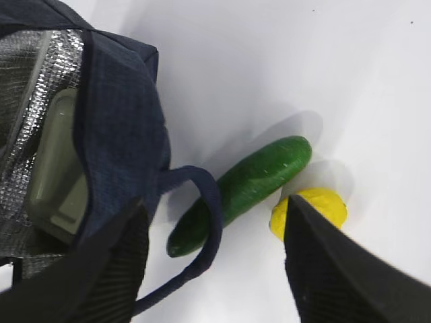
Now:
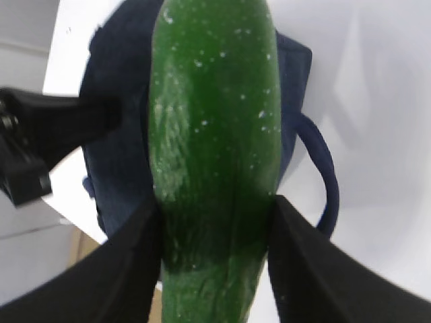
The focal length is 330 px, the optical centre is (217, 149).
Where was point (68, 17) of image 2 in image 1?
out of view
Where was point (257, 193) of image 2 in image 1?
moved
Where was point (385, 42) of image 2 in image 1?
[276, 35]
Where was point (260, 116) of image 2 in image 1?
moved
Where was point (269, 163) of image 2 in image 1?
moved
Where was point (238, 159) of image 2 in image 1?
moved
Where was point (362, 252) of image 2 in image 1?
[235, 239]
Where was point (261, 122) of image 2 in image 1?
moved
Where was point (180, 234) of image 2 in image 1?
moved
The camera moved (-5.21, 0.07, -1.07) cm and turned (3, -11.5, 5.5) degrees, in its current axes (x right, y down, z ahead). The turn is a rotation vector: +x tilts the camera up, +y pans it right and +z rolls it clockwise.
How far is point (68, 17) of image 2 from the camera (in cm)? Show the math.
Same point in image 1: out of view, so can't triangulate
Estimated depth ≈ 62.2 cm
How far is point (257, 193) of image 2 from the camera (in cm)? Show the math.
Same point in image 1: it moved, so can't triangulate
Estimated depth ≈ 10.3 cm
